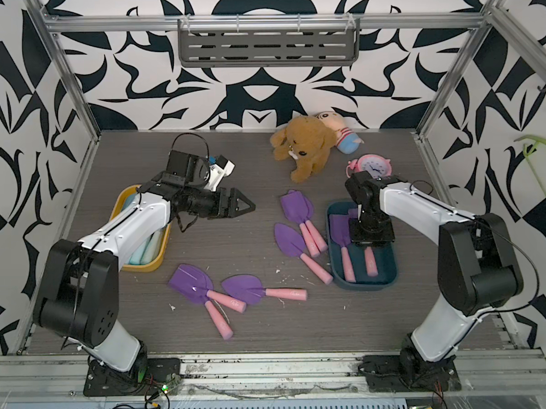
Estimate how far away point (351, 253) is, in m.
0.923
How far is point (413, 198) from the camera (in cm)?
61.8
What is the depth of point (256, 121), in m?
1.245
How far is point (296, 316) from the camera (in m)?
0.841
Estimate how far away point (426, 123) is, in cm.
122.3
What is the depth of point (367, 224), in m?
0.786
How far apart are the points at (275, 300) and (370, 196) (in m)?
0.365
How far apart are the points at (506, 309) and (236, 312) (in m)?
0.700
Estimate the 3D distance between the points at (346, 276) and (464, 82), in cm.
70.2
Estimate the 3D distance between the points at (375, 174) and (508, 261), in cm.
59.5
